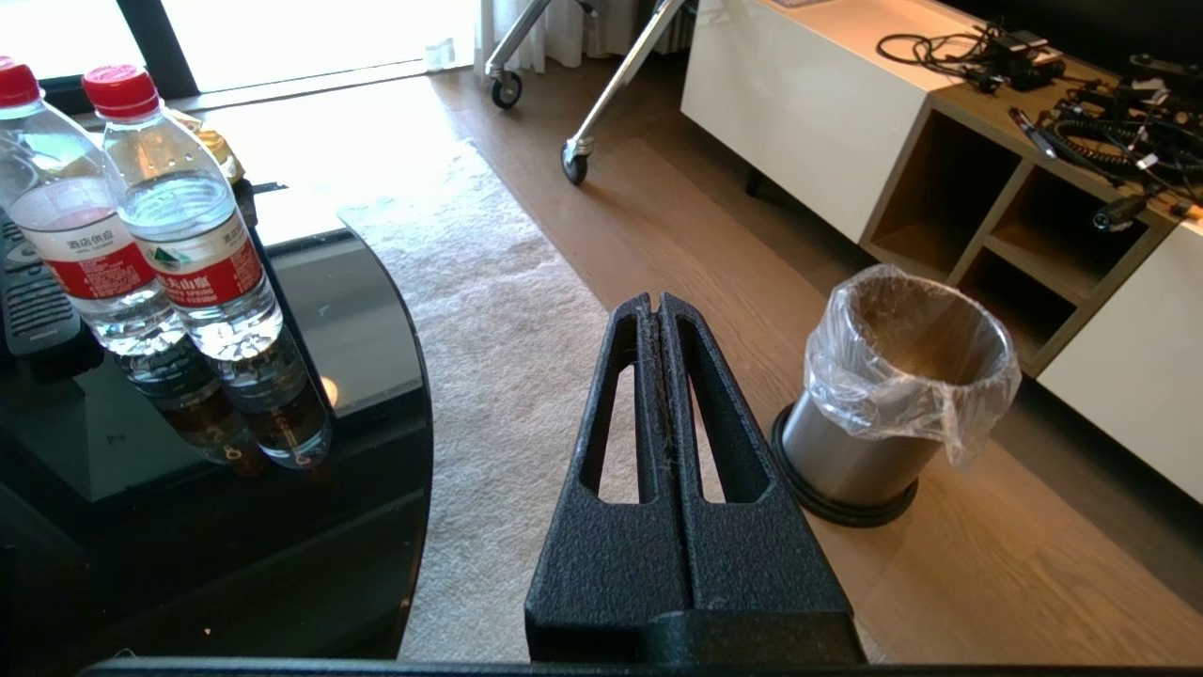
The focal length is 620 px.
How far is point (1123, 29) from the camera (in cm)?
107.5
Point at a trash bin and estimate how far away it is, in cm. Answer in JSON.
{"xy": [867, 431], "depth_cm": 64.9}
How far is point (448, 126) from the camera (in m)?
1.618
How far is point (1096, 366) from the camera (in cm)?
88.6
